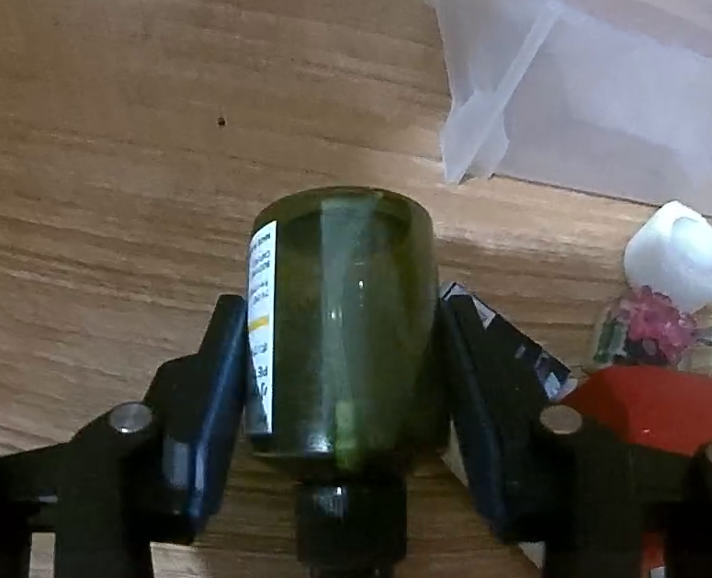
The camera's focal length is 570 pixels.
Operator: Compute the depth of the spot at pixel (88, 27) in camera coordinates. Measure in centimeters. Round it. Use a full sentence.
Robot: The estimated depth of the spot at pixel (88, 27) from the camera is 19 cm.
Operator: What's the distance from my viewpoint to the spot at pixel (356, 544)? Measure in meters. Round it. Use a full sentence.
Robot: The spot at pixel (356, 544) has a depth from the camera of 0.09 m.
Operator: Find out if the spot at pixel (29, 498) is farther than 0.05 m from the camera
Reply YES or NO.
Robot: YES
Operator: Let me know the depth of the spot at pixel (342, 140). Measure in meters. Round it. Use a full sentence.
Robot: Seen from the camera, the spot at pixel (342, 140) lies at a depth of 0.19 m.
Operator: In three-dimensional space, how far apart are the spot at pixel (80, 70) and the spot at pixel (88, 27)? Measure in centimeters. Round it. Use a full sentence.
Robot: Measured point to point, the spot at pixel (80, 70) and the spot at pixel (88, 27) are 3 cm apart.
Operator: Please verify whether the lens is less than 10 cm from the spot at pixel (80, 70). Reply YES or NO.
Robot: NO
